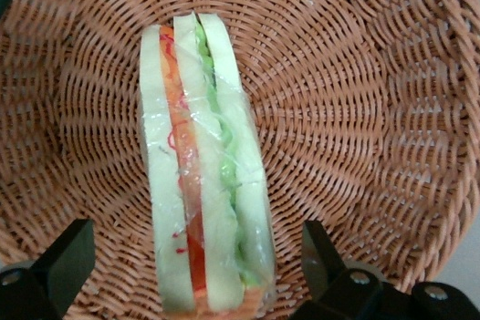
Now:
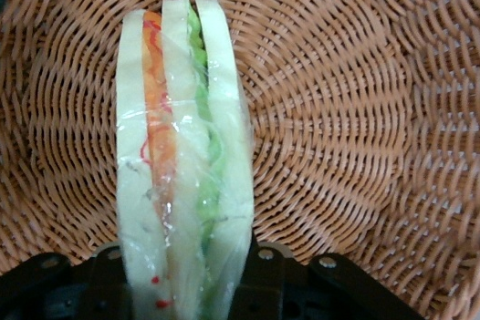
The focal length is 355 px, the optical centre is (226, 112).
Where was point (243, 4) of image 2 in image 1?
[238, 13]
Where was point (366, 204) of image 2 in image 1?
[352, 181]
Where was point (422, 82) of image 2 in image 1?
[395, 73]
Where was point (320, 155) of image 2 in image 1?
[310, 139]
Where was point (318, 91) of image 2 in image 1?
[305, 84]
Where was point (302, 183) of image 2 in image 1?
[295, 164]
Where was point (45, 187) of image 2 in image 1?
[75, 177]
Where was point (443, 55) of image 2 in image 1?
[409, 49]
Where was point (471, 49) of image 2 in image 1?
[430, 43]
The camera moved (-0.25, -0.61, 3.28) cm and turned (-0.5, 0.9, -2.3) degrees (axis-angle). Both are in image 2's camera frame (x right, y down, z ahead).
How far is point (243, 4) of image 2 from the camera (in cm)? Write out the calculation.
Match in image 1: (238, 13)
Lens distortion: small
Corrected for the turn = (238, 13) rotated by (0.5, -0.9, 2.3) degrees = (236, 10)
Shift in x = 236 − 243 = -7 px, too small to triangulate
Depth ≈ 19.2 cm
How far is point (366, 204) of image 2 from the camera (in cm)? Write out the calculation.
Match in image 1: (352, 181)
Lens distortion: small
Corrected for the turn = (352, 181) rotated by (0.5, -0.9, 2.3) degrees = (343, 182)
Shift in x = 343 − 366 = -23 px
Pixels from centre = 343 − 226 = 117 px
Depth = (focal length × move right − pixels from centre × move ahead) / shift = (355 × (-0.25) − 117 × 3.28) / (-23) = (-88.75 − 383.76) / (-23) = -472.51 / (-23) = 20.5 cm
